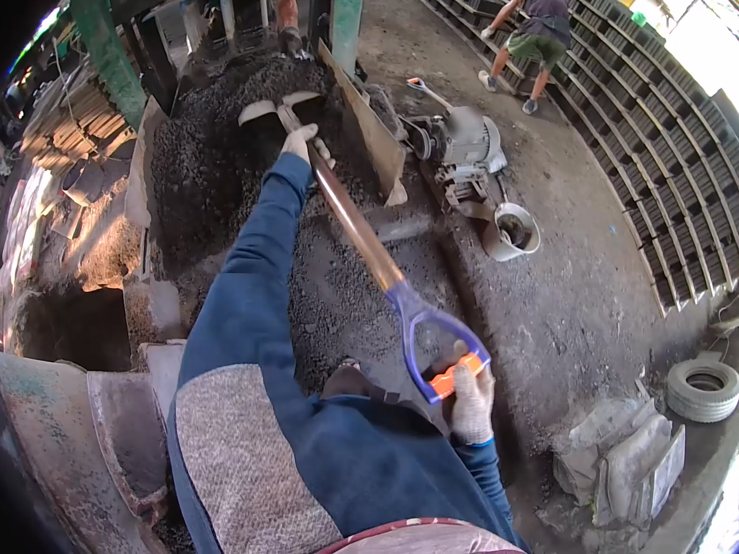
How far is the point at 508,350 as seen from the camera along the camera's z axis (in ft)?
3.778

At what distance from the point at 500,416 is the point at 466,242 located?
868 mm

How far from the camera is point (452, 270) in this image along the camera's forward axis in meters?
1.402

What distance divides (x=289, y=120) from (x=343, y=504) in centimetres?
67.0

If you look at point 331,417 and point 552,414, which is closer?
point 331,417

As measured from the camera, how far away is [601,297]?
128.6cm

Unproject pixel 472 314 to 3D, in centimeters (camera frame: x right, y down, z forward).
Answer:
(48.5, 17.9, 128.5)

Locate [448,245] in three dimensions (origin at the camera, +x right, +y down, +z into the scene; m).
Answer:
(0.389, -0.159, 1.364)

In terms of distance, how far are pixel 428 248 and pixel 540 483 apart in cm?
141.6

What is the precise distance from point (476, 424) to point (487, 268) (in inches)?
40.66

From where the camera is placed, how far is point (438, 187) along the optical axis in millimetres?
1266

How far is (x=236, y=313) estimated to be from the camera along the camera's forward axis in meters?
0.248

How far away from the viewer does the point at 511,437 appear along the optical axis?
109.1cm

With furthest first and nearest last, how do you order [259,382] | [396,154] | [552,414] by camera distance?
[552,414] > [396,154] > [259,382]

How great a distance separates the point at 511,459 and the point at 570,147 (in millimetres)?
2153

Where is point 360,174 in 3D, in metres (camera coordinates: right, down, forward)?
(-0.025, -0.241, 0.642)

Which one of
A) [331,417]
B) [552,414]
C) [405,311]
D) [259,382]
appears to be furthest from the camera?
[552,414]

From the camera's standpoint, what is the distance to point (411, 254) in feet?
4.847

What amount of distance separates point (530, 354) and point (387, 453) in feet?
3.928

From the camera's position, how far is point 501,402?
1.141 m

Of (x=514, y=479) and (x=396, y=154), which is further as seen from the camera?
(x=514, y=479)

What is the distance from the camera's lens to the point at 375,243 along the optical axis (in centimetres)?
44.0

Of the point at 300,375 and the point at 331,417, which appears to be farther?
the point at 300,375
